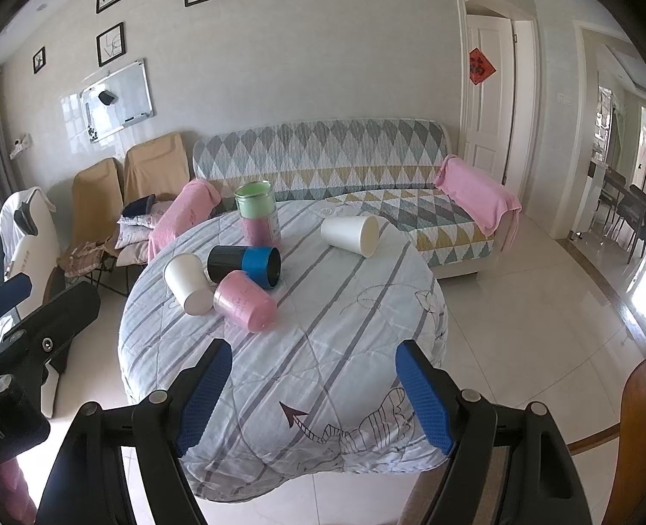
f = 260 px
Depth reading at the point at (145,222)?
1.221 metres.
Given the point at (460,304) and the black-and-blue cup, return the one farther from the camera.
The point at (460,304).
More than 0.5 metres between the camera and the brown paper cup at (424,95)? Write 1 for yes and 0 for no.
Brown paper cup not found.
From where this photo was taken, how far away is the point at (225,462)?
0.231 metres.
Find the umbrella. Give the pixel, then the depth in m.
Umbrella not found.
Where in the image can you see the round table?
(317,358)
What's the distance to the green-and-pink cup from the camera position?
0.418 metres.
